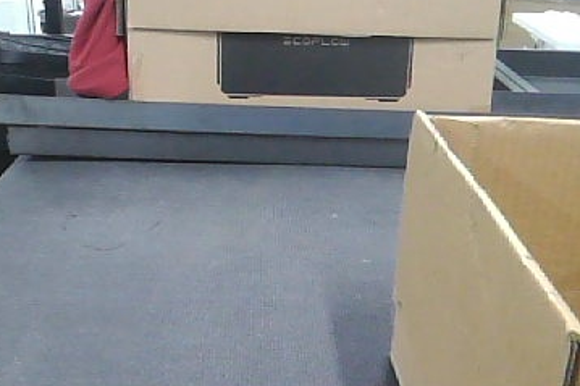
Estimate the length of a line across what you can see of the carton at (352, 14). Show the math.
Physical size ≈ 45.2 cm
Edge pixels: (127, 7), (500, 19)
Apparent size = √((500 − 127)² + (19 − 7)²) = 373 px
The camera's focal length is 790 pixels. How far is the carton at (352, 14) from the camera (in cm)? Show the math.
Depth = focal length × physical size / apparent size = 790 × 45.2 / 373 = 95.7 cm
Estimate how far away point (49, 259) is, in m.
0.760
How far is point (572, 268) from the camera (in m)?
0.584
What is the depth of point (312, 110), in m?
0.989
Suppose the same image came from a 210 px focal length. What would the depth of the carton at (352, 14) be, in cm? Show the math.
Depth = focal length × physical size / apparent size = 210 × 45.2 / 373 = 25.4 cm
